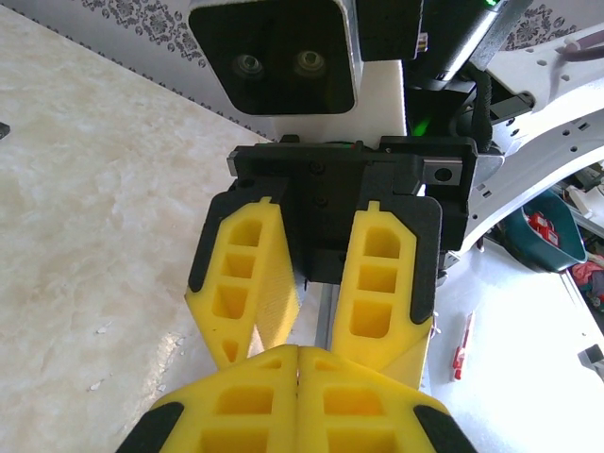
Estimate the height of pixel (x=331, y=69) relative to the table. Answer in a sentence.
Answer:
It's 32.6 cm up.
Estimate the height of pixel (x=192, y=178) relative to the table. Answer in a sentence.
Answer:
It's 0.0 cm up.
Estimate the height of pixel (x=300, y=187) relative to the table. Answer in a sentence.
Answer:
It's 27.8 cm up.
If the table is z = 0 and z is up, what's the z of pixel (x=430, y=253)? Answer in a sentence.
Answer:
It's 30.4 cm up.
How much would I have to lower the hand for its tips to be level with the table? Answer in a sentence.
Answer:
The tips are 27.8 cm up.
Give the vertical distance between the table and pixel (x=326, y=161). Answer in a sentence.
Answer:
It's 29.4 cm up.
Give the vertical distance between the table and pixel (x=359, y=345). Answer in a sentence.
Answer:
It's 28.5 cm up.
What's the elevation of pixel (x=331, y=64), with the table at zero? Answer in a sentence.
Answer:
It's 32.7 cm up.
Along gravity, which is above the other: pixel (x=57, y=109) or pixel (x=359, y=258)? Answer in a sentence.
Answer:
It's pixel (x=359, y=258).
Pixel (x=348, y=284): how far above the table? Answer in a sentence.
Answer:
It's 28.8 cm up.
